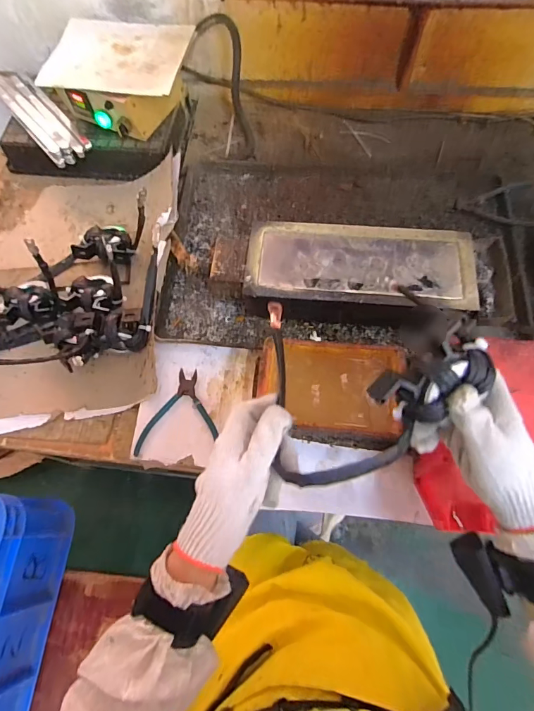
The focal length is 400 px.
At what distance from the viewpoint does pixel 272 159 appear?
0.847 meters

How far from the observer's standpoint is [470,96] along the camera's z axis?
2.813 ft

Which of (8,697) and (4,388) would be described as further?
(4,388)

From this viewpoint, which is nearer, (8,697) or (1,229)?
(8,697)

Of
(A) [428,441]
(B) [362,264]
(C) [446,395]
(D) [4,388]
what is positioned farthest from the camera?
(D) [4,388]

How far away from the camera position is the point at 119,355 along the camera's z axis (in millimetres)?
691

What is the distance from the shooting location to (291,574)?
52.8cm

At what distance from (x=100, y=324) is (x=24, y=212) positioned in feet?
1.291

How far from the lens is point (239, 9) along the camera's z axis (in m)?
0.763

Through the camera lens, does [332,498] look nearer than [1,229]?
Yes

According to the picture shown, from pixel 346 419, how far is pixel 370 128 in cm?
65.2

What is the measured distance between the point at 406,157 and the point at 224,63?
1.434ft

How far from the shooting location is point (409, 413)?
352 millimetres

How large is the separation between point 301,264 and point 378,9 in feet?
1.808

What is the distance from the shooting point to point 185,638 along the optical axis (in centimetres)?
32.2

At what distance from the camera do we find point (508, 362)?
516 millimetres

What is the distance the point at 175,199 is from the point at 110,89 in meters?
0.223

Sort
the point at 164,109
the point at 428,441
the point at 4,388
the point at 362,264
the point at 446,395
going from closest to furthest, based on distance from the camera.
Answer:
the point at 446,395, the point at 428,441, the point at 362,264, the point at 4,388, the point at 164,109

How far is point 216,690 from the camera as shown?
1.474 feet

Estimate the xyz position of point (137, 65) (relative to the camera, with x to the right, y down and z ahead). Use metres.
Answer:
(-0.238, -0.536, 0.742)

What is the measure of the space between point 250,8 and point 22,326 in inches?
28.69

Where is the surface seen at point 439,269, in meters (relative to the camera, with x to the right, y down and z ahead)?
(0.260, -0.130, 0.605)

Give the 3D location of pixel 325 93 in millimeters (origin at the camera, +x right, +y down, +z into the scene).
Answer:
(130, -580, 889)
